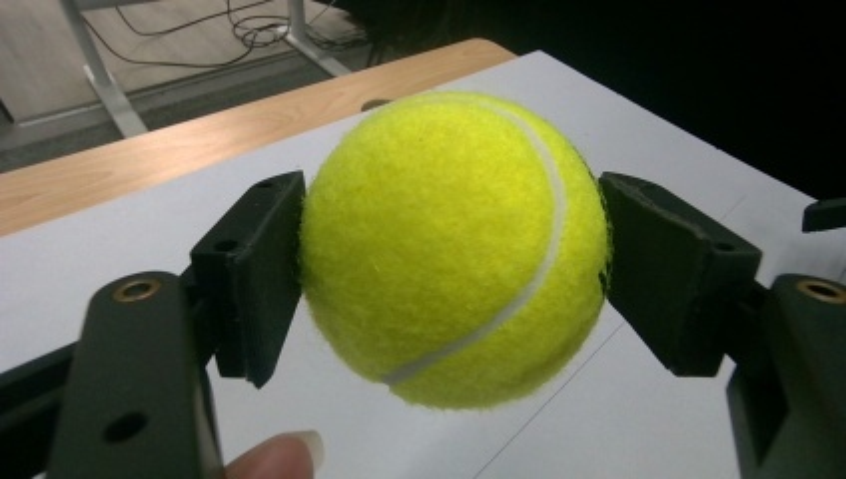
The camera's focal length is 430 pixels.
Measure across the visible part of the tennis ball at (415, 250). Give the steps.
True size ≈ 6.5 cm
Edge pixels: (302, 250), (609, 250)
Apparent size = 609 − 302 = 307 px
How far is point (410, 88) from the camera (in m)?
0.52
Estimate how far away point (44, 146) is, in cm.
128.9
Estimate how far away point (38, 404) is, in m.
0.06
